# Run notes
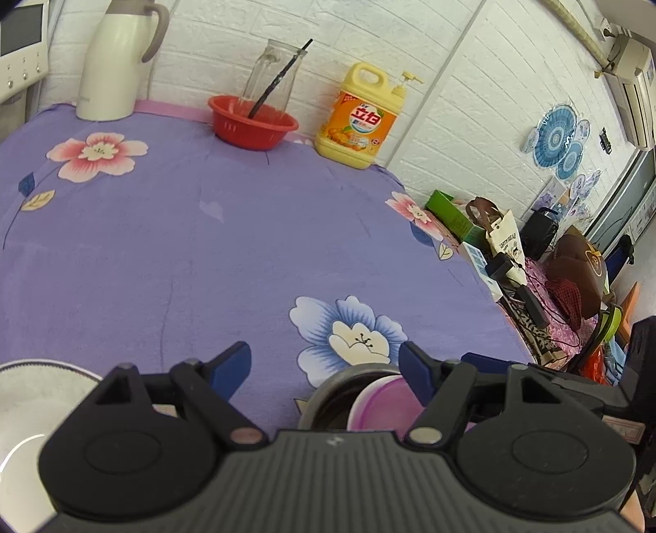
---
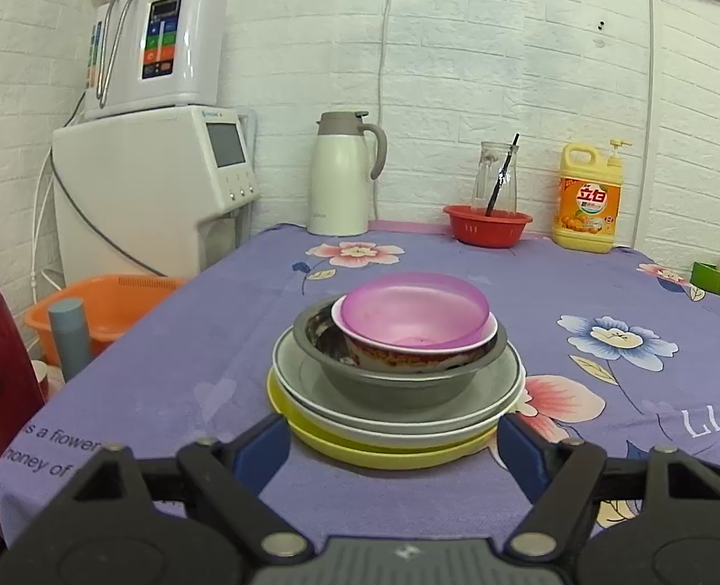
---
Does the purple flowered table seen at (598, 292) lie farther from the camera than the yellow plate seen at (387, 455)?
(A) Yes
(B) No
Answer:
(A) Yes
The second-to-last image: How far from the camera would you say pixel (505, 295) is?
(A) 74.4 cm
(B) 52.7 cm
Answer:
(A) 74.4 cm
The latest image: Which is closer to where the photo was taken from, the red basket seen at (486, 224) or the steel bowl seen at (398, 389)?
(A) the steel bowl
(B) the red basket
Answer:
(A) the steel bowl
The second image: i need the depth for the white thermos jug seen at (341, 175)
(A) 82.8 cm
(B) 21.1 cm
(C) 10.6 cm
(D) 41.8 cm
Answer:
(A) 82.8 cm
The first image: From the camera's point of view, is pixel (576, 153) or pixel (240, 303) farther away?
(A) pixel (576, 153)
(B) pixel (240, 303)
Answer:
(A) pixel (576, 153)
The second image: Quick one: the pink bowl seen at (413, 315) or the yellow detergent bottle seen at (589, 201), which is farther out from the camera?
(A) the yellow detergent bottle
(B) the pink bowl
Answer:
(A) the yellow detergent bottle
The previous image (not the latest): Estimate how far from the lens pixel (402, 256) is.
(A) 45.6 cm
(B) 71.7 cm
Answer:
(A) 45.6 cm
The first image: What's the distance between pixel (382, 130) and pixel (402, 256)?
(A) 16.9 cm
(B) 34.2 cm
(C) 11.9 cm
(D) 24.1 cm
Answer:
(B) 34.2 cm
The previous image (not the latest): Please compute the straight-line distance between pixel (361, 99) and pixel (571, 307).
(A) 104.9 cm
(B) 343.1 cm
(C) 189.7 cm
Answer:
(A) 104.9 cm
